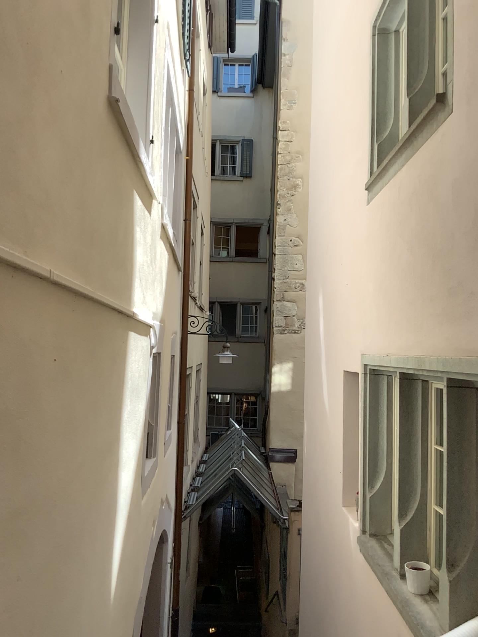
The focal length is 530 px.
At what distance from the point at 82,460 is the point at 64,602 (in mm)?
523

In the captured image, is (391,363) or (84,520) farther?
(391,363)

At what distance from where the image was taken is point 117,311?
271cm

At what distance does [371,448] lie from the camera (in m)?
3.87

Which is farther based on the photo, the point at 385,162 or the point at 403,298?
the point at 385,162

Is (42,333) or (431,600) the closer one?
(42,333)

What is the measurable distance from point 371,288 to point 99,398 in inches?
87.3

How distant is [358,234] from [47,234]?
3.09 metres

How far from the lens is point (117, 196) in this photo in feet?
8.77

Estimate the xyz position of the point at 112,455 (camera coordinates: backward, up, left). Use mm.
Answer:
(-2846, -745, 687)

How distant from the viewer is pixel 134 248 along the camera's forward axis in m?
3.12

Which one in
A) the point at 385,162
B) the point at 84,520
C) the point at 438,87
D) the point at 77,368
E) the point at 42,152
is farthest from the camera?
the point at 385,162

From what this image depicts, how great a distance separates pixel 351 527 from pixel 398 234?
229 cm

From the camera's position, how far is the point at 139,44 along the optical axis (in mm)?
4492

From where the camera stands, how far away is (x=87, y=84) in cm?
206

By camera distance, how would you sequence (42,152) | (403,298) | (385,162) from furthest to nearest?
(385,162) → (403,298) → (42,152)

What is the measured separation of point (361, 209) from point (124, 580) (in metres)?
3.18

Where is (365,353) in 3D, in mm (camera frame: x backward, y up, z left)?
(-3957, -274, -940)

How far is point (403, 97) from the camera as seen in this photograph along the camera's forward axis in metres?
3.38

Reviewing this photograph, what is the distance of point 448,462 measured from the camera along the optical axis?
8.25ft

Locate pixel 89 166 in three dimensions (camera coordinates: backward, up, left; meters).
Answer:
(-2.12, 0.60, 0.60)

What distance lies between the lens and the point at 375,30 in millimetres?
4172

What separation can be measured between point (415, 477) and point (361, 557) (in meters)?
0.96
